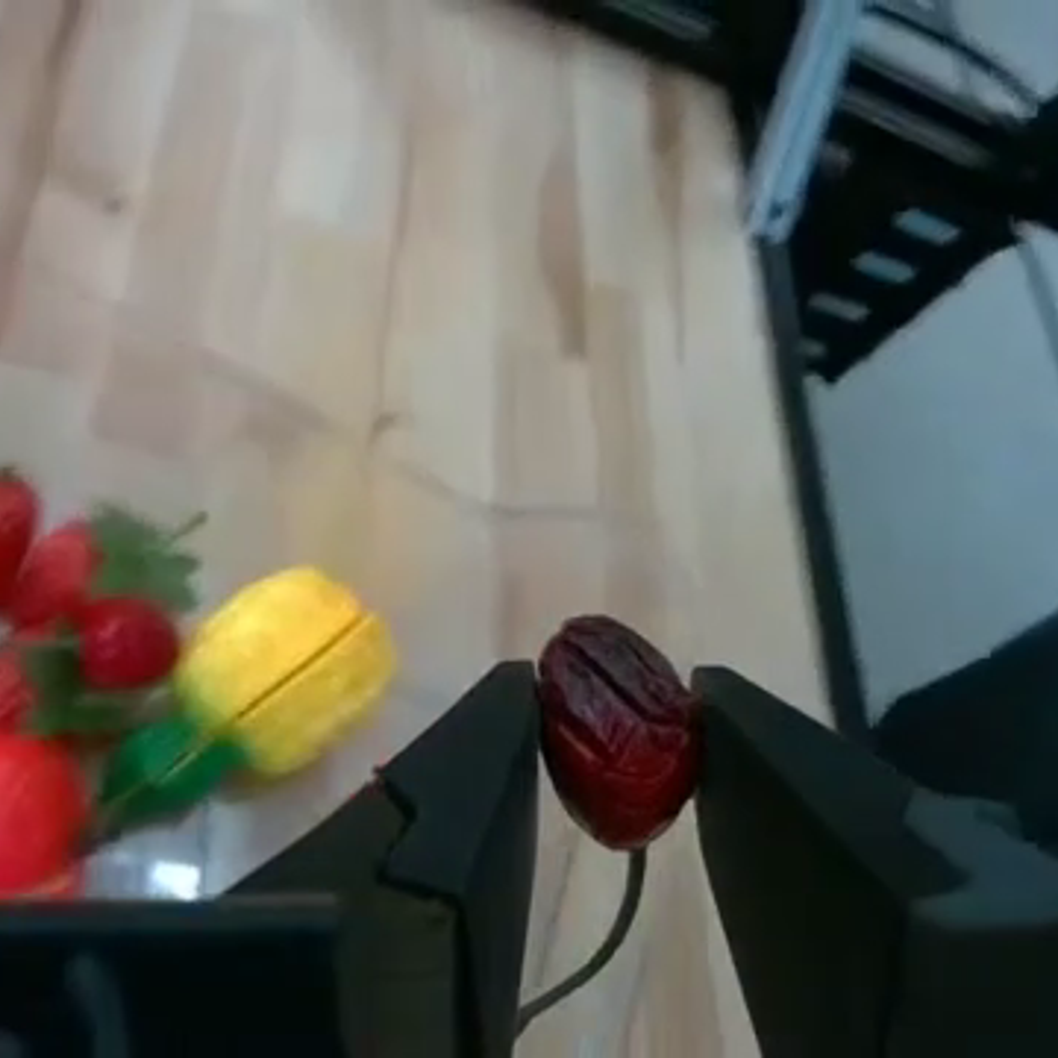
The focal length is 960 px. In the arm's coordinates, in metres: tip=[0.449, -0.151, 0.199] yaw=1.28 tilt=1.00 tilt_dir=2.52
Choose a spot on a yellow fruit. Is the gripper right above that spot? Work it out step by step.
Yellow fruit: at (286, 662)
Going straight down, the gripper lands at: (616, 705)
Error right in the image ≈ -0.014 m
Error up in the image ≈ 0.060 m
Image right, in the arm's axes = (cos(yaw), sin(yaw)) = (cos(1.28), sin(1.28)) = (0.287, 0.958)
Image up, in the arm's axes = (-sin(yaw), cos(yaw)) = (-0.958, 0.287)
Move = error right · image right + error up · image up = -0.014 · (0.287, 0.958) + 0.060 · (-0.958, 0.287) = (-0.061, 0.004) m
Target = tip + move = (0.449, -0.151) + (-0.061, 0.004) = (0.388, -0.147) m
Distance to move = √((-0.061)² + 0.004²) = 0.061 m
Lined up (within 0.02 m)? 0.061 ≥ 0.02, so no
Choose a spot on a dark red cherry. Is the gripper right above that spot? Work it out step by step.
Dark red cherry: at (615, 730)
Going straight down, the gripper lands at: (616, 705)
Error right in the image ≈ -0.007 m
Error up in the image ≈ -0.008 m
Image right, in the arm's axes = (cos(yaw), sin(yaw)) = (cos(1.28), sin(1.28)) = (0.287, 0.958)
Image up, in the arm's axes = (-sin(yaw), cos(yaw)) = (-0.958, 0.287)
Move = error right · image right + error up · image up = -0.007 · (0.287, 0.958) + (-0.008) · (-0.958, 0.287) = (0.006, -0.009) m
Target = tip + move = (0.449, -0.151) + (0.006, -0.009) = (0.455, -0.160) m
Distance to move = √(0.006² + (-0.009)²) = 0.011 m
Lined up (within 0.02 m)? 0.011 < 0.02, so yes
